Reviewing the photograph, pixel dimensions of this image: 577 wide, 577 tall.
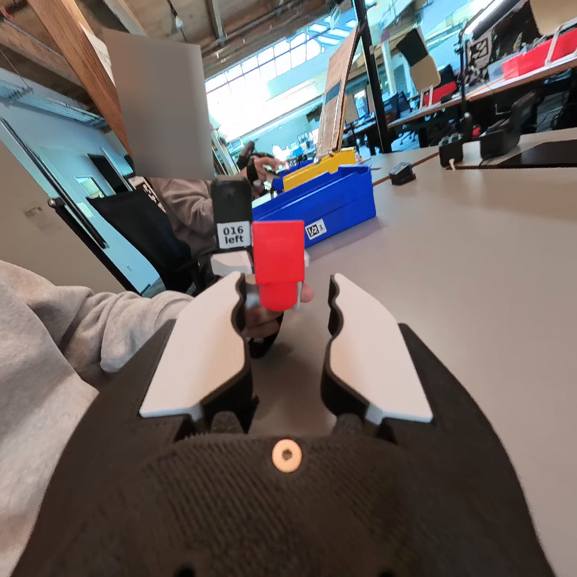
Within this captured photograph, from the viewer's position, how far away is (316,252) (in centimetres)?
49.1

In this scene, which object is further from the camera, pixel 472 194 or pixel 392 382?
pixel 472 194

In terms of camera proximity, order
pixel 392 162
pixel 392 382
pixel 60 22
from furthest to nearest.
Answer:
pixel 60 22, pixel 392 162, pixel 392 382

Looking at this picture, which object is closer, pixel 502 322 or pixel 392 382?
pixel 392 382

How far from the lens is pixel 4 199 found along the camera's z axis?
289.8 centimetres

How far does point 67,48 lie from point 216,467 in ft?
7.304

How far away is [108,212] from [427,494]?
1.287 m

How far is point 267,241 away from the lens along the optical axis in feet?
0.457

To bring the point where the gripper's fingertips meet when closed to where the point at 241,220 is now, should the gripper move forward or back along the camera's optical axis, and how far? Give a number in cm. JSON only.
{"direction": "forward", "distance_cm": 14.4}

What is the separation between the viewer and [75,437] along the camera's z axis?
56 millimetres

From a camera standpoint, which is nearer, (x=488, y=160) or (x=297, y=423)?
(x=297, y=423)

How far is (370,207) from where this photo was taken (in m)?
0.510

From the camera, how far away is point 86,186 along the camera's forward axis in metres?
3.903

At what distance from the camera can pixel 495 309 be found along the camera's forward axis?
21.6cm

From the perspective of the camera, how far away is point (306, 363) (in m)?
0.257

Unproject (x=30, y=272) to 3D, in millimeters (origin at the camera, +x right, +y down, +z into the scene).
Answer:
(-359, -23, 337)

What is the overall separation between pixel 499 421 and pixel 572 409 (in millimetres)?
38

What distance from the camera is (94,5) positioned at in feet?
9.783

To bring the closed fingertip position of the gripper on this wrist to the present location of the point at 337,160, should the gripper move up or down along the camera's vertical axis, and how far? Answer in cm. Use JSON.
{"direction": "up", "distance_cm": 45.5}

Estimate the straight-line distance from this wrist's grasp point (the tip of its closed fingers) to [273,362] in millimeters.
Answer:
163

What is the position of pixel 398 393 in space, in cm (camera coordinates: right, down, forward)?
(3.1, 2.9, 6.8)

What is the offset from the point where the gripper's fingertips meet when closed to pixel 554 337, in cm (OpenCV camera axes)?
(19.4, 4.3, 3.1)

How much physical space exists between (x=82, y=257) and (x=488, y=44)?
538.7 centimetres

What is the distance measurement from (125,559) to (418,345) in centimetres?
8.7

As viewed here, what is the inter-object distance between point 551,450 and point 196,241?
3.886 ft

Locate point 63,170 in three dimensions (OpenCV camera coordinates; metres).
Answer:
(-3.316, -1.732, 3.563)

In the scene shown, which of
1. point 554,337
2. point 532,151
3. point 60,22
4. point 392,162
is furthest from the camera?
point 60,22
